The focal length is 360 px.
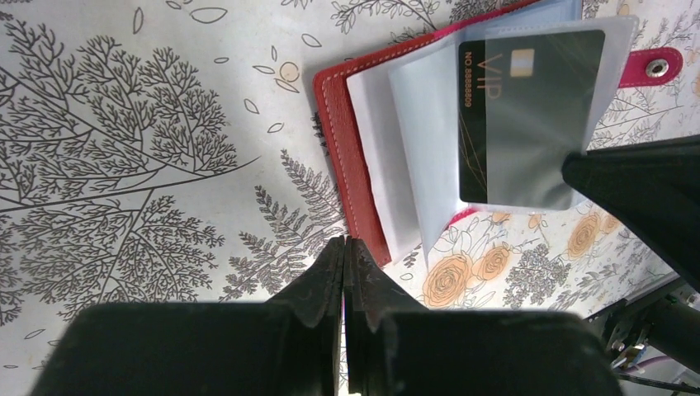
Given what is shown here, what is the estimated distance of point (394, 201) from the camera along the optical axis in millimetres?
177

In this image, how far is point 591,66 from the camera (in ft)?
0.438

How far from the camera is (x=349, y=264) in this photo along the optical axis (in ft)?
0.354

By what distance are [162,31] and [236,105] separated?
31 millimetres

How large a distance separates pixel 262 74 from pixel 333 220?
0.233 ft

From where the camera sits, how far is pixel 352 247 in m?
0.127

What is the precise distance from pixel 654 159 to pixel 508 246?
0.120m

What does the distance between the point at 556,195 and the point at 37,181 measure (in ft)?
0.677

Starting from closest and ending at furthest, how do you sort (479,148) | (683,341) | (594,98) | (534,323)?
(534,323), (594,98), (479,148), (683,341)

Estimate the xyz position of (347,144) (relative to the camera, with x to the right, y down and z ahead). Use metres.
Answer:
(-0.002, -0.024, 0.153)

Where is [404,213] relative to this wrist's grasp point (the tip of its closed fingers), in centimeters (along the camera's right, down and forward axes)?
(2.9, -1.3, 3.4)

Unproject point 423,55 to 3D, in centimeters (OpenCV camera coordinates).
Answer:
(2.9, -6.0, 14.4)

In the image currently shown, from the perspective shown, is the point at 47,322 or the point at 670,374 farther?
the point at 670,374

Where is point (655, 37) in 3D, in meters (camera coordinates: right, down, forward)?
(0.204, -0.110, 0.235)

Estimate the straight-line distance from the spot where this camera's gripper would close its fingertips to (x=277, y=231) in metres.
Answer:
0.031

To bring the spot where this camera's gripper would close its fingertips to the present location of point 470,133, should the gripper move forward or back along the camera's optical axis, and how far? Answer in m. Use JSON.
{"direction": "forward", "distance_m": 0.019}

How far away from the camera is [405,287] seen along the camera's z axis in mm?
208

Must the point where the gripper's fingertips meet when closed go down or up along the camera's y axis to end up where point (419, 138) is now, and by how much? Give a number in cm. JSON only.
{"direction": "up", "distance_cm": 4.7}

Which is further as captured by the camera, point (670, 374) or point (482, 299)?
point (670, 374)

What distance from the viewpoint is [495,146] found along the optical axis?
0.168 meters

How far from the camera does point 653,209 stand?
0.462 ft

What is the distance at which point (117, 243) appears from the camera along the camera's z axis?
4.97 inches

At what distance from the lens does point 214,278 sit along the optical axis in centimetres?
14.9

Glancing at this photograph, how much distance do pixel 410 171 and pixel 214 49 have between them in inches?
3.58

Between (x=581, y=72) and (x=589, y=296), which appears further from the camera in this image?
(x=589, y=296)

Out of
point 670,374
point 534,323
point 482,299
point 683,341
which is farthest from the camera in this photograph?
point 670,374

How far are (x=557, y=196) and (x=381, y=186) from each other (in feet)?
0.281
